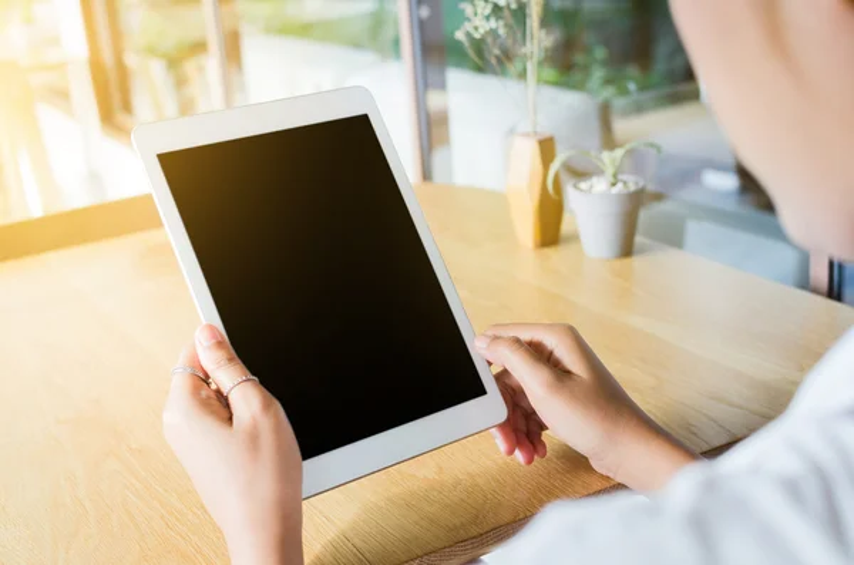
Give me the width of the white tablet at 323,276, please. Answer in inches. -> 6.3in
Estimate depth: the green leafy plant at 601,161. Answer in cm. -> 131.2cm
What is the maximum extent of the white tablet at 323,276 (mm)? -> 278mm
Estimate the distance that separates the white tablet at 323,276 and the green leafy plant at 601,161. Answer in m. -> 0.416m
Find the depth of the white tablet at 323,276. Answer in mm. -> 989mm
